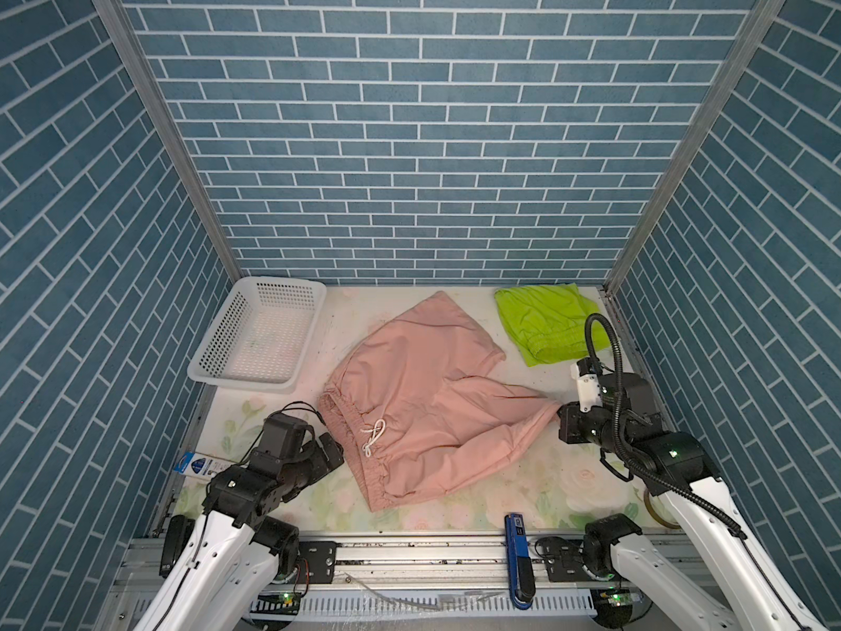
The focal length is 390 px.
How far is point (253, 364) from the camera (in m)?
1.061
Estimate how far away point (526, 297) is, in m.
1.155
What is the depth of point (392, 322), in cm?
115.1
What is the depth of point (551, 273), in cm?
125.3
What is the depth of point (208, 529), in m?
0.490
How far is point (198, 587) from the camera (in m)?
0.453
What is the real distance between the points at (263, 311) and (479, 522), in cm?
83.0
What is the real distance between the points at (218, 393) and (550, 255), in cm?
102.2
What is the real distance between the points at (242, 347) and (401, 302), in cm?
48.1
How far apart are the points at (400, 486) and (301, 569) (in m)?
0.238
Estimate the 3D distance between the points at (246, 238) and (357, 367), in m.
0.520
